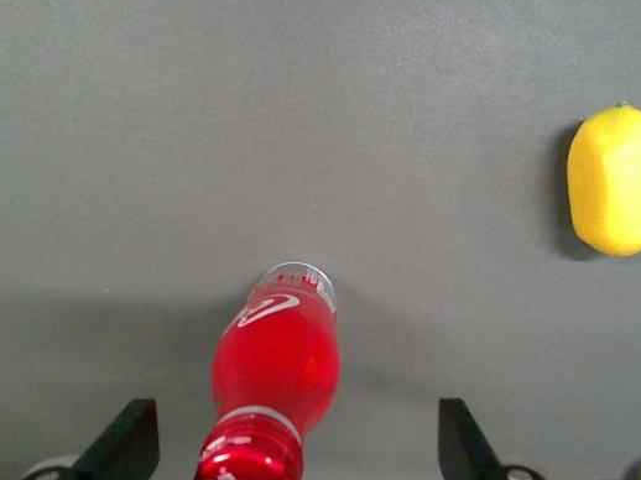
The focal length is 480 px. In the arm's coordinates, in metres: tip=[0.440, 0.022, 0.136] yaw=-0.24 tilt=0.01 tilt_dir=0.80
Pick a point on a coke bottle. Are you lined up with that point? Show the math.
Coke bottle: at (276, 355)
Going straight down, the gripper lands at: (292, 407)
Gap right in the image ~ -0.006 m
Gap up in the image ~ 0.014 m
Image right, in the arm's axes = (cos(yaw), sin(yaw)) = (cos(-0.24), sin(-0.24)) = (0.971, -0.238)
Image up, in the arm's axes = (-sin(yaw), cos(yaw)) = (0.238, 0.971)
Move = gap right * image right + gap up * image up = -0.006 * (0.971, -0.238) + 0.014 * (0.238, 0.971) = (-0.002, 0.015) m
New position = tip + move = (0.440, 0.022) + (-0.002, 0.015) = (0.438, 0.037) m
Distance to move = sqrt((-0.002)**2 + 0.015**2) = 0.015 m
Lined up (within 0.02 m)? 0.015 < 0.02, so yes
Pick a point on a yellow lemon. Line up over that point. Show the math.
Yellow lemon: at (623, 172)
Going straight down, the gripper lands at: (292, 407)
Gap right in the image ~ 0.168 m
Gap up in the image ~ 0.076 m
Image right, in the arm's axes = (cos(yaw), sin(yaw)) = (cos(-0.24), sin(-0.24)) = (0.971, -0.238)
Image up, in the arm's axes = (-sin(yaw), cos(yaw)) = (0.238, 0.971)
Move = gap right * image right + gap up * image up = 0.168 * (0.971, -0.238) + 0.076 * (0.238, 0.971) = (0.181, 0.034) m
New position = tip + move = (0.440, 0.022) + (0.181, 0.034) = (0.621, 0.056) m
Distance to move = sqrt(0.181**2 + 0.034**2) = 0.184 m
Already lined up (within 0.02 m)? 0.184 >= 0.02, so no
